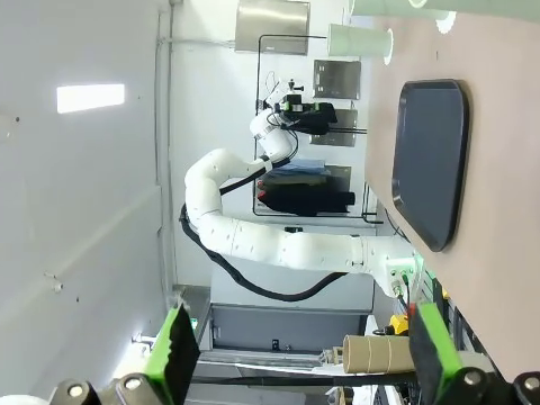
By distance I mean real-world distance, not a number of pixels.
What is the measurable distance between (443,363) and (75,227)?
10.199ft

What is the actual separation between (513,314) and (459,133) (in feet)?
0.895

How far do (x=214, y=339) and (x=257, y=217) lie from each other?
1.778 meters

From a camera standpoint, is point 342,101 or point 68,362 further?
point 342,101

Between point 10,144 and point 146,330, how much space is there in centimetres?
285.9

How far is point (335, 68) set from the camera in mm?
4149

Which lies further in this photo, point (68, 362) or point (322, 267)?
point (68, 362)

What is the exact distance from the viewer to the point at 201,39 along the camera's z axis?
14.291 ft

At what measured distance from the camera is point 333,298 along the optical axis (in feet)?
15.178

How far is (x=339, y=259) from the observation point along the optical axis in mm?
1100

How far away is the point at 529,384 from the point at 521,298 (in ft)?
1.113

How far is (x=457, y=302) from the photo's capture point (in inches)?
20.33

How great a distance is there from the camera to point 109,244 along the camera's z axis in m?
3.383

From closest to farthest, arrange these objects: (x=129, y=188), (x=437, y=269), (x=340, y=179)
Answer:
(x=437, y=269) → (x=129, y=188) → (x=340, y=179)

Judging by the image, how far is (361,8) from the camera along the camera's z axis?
563mm

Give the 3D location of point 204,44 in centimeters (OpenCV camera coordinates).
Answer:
(-76.4, -178.4, 436.1)

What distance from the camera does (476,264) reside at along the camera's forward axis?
46.8 cm

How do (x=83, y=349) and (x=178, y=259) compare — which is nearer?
(x=83, y=349)

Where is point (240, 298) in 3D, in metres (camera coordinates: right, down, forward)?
(-0.362, 1.144, 4.771)

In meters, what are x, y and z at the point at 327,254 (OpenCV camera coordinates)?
(0.157, 0.143, 1.100)

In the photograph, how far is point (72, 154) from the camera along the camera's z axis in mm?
2710

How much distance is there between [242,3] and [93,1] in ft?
6.573

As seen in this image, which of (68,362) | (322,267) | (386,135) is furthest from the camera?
(68,362)
